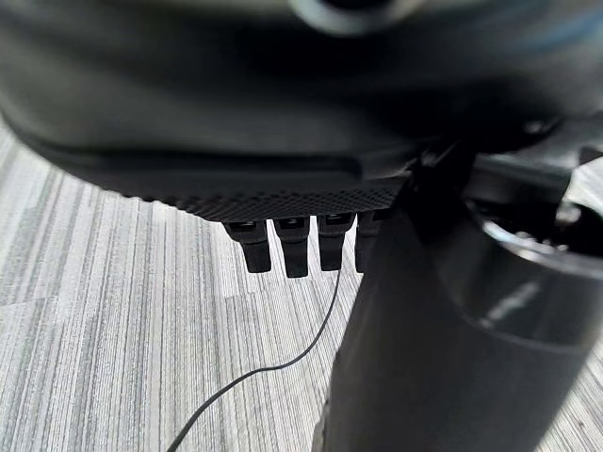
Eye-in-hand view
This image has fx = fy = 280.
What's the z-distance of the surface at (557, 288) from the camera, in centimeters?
4.5 cm, roughly.
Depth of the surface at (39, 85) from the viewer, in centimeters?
4.6 cm.
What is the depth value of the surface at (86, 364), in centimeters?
59.9 cm, roughly.
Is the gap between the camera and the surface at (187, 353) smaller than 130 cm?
Yes
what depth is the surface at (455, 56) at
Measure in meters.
The surface at (455, 56) sits about 0.046 m away.
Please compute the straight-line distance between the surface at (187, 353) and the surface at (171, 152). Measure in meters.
0.677 m or so.
